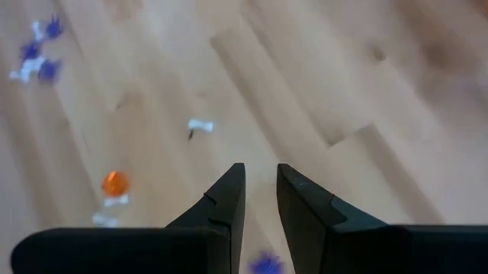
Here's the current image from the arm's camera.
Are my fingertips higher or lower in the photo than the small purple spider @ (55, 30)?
Lower
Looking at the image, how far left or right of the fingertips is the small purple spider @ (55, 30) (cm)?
Left: 23.4 cm
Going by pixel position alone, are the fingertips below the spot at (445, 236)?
No
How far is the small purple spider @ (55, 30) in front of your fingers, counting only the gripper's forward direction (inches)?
8.7 in
